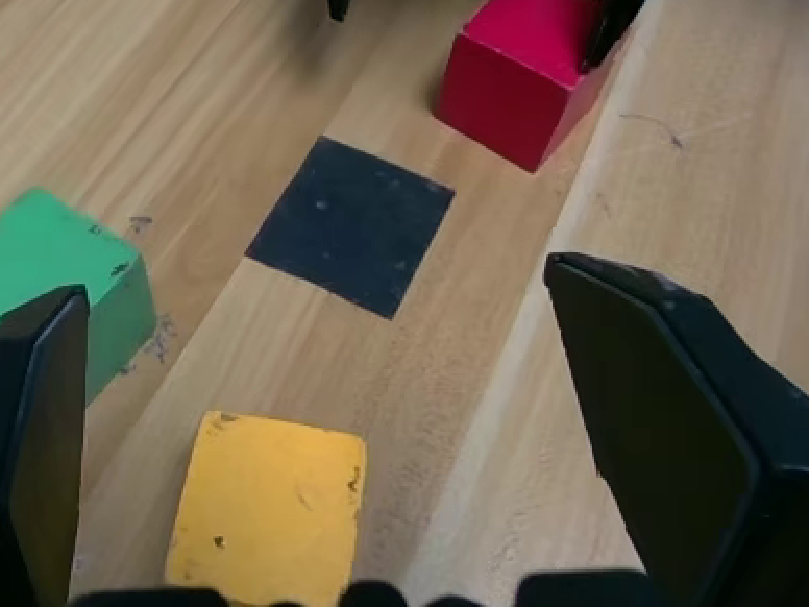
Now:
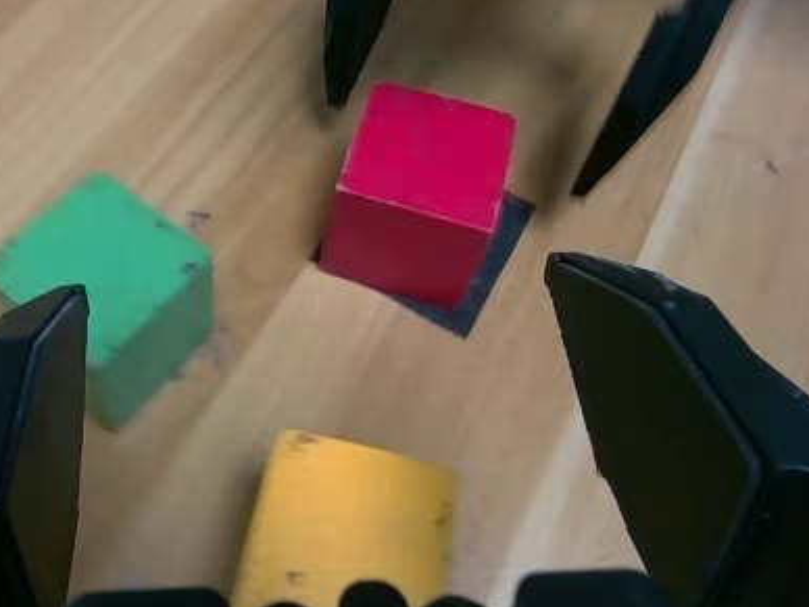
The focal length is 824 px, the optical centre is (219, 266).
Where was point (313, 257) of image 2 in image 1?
[249, 252]
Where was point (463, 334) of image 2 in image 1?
[389, 315]
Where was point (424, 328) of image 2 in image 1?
[352, 311]
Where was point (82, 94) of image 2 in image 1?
[28, 114]
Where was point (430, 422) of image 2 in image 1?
[359, 399]
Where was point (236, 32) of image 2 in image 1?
[172, 45]
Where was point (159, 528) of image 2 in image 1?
[110, 512]
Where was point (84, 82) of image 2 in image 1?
[30, 102]
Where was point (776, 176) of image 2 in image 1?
[681, 150]
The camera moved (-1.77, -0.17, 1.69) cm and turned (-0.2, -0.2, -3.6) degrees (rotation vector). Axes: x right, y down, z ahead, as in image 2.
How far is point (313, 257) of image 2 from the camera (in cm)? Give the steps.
In image 1: (249, 252)
Lens distortion: small
Without the rotation = (249, 252) rotated by (0.2, 0.2, 3.6) degrees = (253, 251)
Shift in x = 253 − 313 = -60 px
Pixels from centre = 253 − 219 = 34 px
Depth = (focal length × move right − pixels from centre × move ahead) / shift = (824 × (-1.77) − 34 × 1.69) / (-60) = (-1458.48 − 57.46) / (-60) = -1515.94 / (-60) = 25.3 cm
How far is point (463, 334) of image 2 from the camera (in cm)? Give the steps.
In image 1: (389, 315)
Lens distortion: small
Without the rotation = (389, 315) rotated by (0.2, 0.2, 3.6) degrees = (389, 323)
Shift in x = 389 − 463 = -74 px
Pixels from centre = 389 − 219 = 170 px
Depth = (focal length × move right − pixels from centre × move ahead) / shift = (824 × (-1.77) − 170 × 1.69) / (-74) = (-1458.48 − 287.3) / (-74) = -1745.78 / (-74) = 23.6 cm
